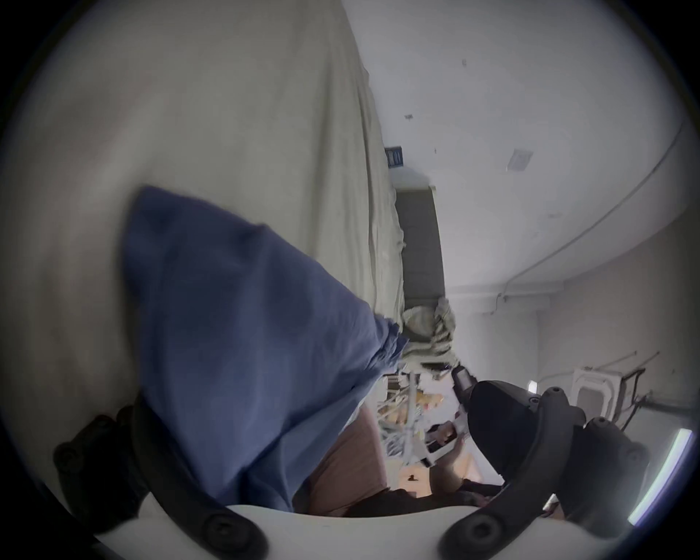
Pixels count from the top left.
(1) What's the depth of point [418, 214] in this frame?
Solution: 50.6 inches
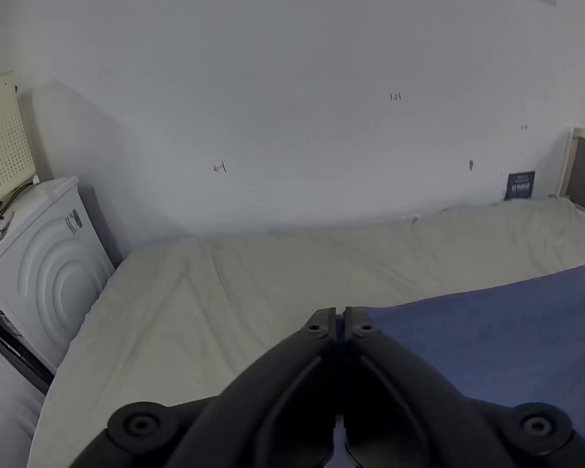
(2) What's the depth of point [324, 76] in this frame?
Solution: 31.2 inches
